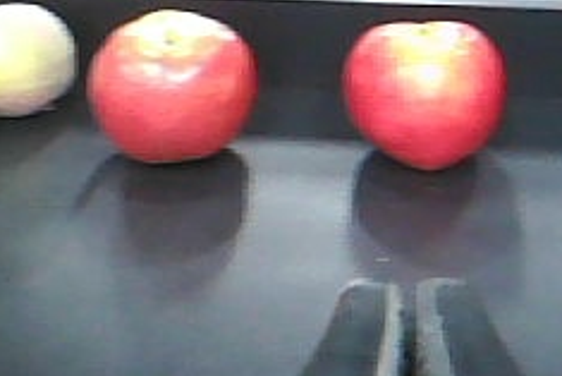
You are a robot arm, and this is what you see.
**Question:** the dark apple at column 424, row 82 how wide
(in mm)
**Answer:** 99 mm

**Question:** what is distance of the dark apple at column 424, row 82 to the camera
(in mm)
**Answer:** 703 mm

